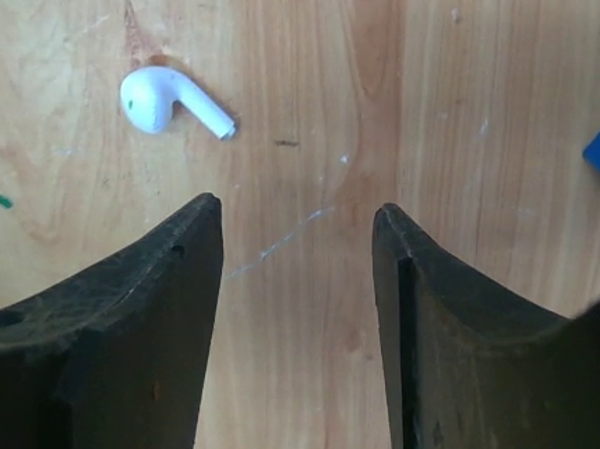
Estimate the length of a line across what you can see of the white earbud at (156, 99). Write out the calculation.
Physical size ≈ 2.6 cm
Opposite edges: (121, 97), (217, 104)
Apparent size = √((217 − 121)² + (104 − 97)²) = 96 px
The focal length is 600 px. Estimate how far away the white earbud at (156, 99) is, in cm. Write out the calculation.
Distance from the camera = focal length × physical size ÷ apparent size = 600 × 2.6 ÷ 96 = 16.2 cm
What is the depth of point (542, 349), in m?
0.042
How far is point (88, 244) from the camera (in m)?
0.183
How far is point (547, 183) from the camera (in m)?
0.175
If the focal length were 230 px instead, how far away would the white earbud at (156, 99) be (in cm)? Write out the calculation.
Distance from the camera = focal length × physical size ÷ apparent size = 230 × 2.6 ÷ 96 = 6.2 cm
